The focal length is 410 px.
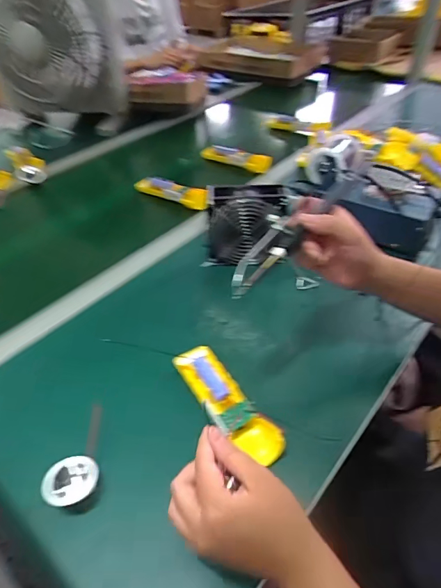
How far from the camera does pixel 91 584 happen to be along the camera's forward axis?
1.127 feet

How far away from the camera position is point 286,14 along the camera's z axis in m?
1.395

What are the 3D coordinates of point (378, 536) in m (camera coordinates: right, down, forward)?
(0.171, 0.263, 0.444)

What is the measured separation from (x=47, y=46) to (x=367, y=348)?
99.1cm

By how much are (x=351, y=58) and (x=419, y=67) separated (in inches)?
8.49

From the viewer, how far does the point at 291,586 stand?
0.296 m

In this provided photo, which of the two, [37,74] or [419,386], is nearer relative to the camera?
[419,386]

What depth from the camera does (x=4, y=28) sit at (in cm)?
92.7

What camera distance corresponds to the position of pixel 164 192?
80.3 centimetres

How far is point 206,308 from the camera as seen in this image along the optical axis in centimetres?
58.3

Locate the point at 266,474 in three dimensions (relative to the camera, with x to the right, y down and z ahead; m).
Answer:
(0.036, 0.141, 0.321)

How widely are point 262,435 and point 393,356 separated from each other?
209 mm

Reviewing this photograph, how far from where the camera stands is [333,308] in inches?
22.49

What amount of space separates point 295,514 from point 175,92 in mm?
1047

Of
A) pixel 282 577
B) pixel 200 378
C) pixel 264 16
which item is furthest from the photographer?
pixel 264 16

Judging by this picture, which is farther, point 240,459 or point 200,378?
point 200,378

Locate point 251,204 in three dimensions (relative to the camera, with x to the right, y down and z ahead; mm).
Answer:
(44, -128, 585)

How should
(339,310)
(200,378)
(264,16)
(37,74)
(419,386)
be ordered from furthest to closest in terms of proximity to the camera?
1. (264,16)
2. (37,74)
3. (419,386)
4. (339,310)
5. (200,378)

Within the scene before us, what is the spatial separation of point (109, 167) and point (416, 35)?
3.511ft

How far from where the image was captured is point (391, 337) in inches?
20.99

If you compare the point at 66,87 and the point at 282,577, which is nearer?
the point at 282,577

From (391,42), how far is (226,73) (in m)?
0.533

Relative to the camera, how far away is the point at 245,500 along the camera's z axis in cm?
30.2
